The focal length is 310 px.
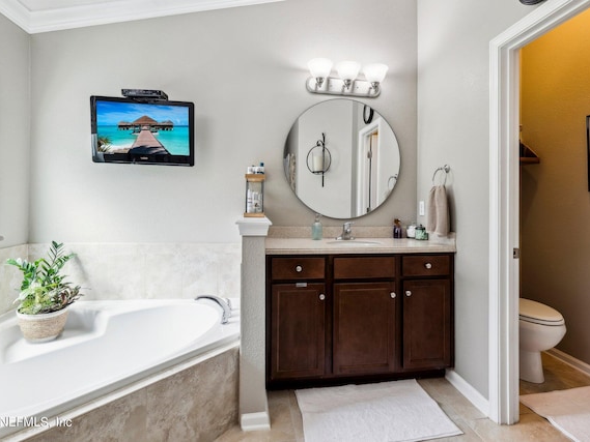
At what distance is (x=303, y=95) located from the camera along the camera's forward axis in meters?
2.49

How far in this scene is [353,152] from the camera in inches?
99.6

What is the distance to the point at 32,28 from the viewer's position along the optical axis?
2.15 metres

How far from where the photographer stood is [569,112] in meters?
2.37

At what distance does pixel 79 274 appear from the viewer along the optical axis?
2221mm

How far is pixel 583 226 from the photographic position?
2.28 metres

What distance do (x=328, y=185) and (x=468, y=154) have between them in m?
1.00

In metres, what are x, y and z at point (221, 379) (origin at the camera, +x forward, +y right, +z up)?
(1.58, -0.38, -0.82)

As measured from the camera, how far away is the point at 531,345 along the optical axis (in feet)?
6.72

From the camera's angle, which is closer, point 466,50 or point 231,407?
point 231,407

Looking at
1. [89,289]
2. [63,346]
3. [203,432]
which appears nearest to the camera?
[203,432]

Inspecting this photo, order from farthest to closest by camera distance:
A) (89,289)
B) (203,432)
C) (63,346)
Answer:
(89,289)
(63,346)
(203,432)

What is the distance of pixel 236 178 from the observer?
7.87ft

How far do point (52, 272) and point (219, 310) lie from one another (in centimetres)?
109

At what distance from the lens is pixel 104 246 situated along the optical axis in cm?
224

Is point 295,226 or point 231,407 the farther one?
point 295,226

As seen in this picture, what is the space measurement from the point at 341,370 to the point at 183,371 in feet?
3.39

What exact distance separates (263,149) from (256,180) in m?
0.28

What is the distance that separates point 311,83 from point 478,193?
1.47 metres

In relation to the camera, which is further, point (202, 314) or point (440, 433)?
point (202, 314)

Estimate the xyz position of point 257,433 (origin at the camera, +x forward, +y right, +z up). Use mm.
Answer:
(1622, -201, -1129)

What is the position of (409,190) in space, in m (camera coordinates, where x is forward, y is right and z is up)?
(2.65, 0.98, 0.26)

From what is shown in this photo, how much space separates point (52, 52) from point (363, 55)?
7.78 ft
